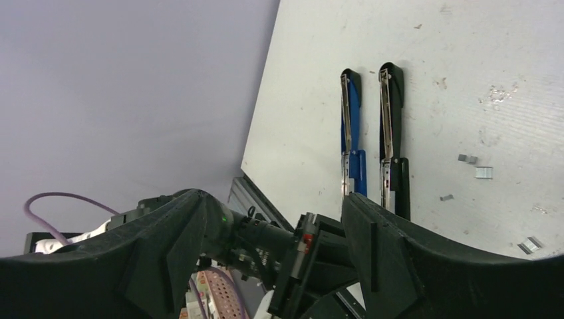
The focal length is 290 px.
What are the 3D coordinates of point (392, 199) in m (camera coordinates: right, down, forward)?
(0.154, 0.056, 0.394)

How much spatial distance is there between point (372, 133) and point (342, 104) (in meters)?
0.072

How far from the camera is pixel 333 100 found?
54.8cm

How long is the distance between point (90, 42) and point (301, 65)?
1.505ft

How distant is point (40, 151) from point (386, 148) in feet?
2.406

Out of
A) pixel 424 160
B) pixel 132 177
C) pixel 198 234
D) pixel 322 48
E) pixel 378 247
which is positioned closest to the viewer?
pixel 378 247

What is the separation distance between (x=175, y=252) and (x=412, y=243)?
7.9 cm

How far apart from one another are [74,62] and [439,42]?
696 mm

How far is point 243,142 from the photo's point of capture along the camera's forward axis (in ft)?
2.875

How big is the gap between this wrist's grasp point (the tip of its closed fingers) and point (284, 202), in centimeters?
52.3

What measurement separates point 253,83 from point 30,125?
1.733ft

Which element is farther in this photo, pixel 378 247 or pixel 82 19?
pixel 82 19

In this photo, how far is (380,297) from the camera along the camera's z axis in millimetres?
97

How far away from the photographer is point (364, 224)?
0.113 meters

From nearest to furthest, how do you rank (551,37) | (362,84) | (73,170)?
(551,37) < (362,84) < (73,170)

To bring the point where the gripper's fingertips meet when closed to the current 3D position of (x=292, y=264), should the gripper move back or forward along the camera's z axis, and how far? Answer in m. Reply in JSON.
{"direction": "forward", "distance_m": 0.118}

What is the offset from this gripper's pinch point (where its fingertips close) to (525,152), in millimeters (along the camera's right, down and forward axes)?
(254, -25, 143)

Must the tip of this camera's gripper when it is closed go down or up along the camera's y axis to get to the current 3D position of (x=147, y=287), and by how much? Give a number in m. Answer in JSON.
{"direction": "down", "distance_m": 0.019}

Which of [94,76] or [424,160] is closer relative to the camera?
[424,160]

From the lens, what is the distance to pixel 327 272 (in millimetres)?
271

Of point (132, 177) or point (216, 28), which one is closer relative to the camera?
point (216, 28)

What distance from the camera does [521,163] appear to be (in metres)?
0.294

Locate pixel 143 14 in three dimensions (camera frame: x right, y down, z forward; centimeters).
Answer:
(-30.5, -32.2, 63.8)

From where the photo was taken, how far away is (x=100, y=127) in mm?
684

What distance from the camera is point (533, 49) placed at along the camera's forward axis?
29.3 centimetres

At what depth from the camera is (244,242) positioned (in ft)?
0.930

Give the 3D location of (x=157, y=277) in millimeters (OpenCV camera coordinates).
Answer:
(-38, 37, 90)
